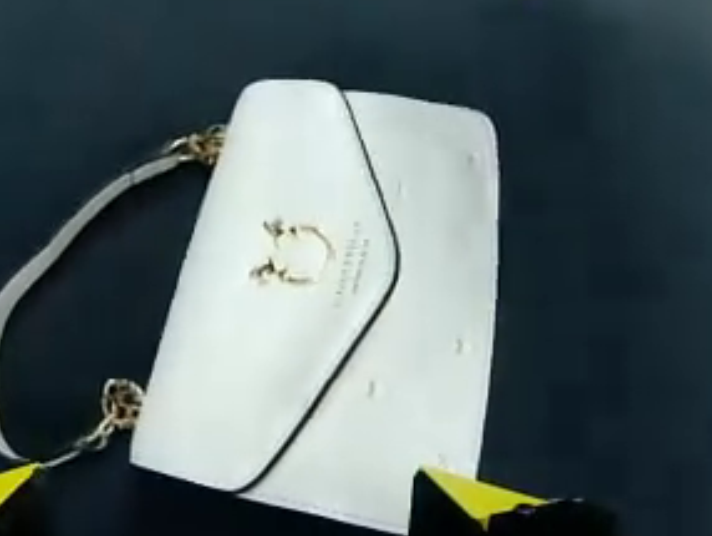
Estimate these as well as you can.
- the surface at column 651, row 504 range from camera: 268 mm
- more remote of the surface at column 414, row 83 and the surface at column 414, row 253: the surface at column 414, row 83
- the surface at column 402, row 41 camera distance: 367 mm
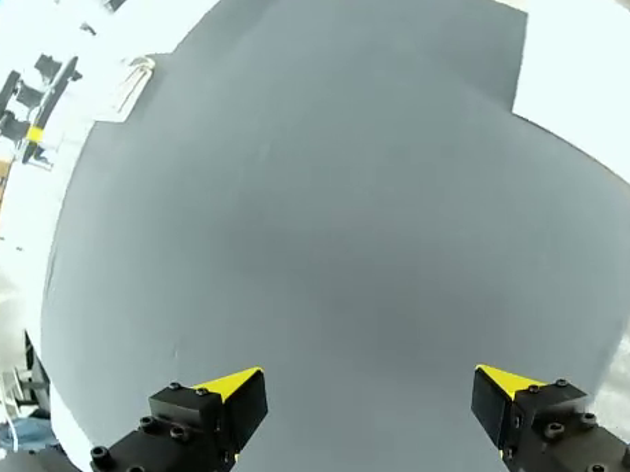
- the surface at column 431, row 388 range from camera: 272 mm
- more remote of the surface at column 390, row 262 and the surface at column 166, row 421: the surface at column 390, row 262
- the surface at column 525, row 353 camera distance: 247 mm
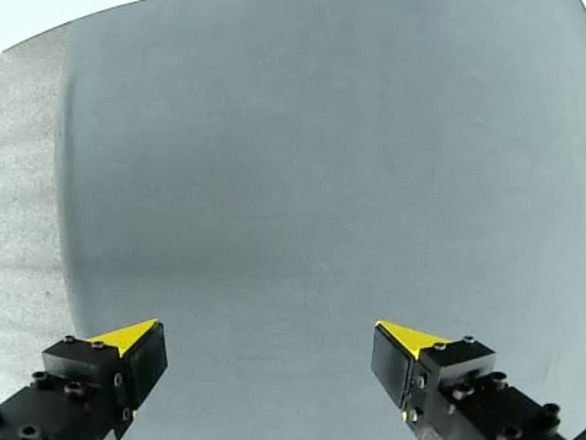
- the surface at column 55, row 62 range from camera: 247 mm
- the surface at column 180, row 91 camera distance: 262 mm
